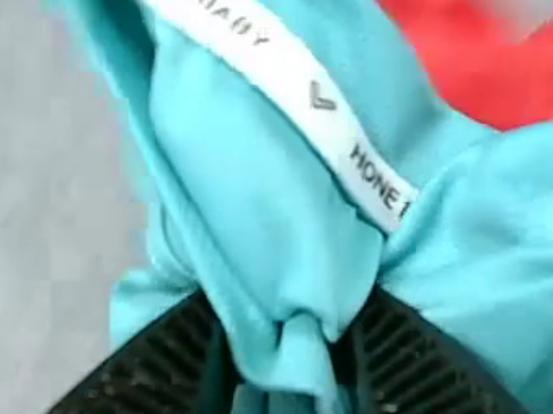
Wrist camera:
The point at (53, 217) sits 0.31 m from the camera.
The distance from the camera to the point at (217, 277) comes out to 0.12 m.
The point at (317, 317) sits 0.12 m from the camera.
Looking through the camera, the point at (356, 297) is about 0.12 m away.
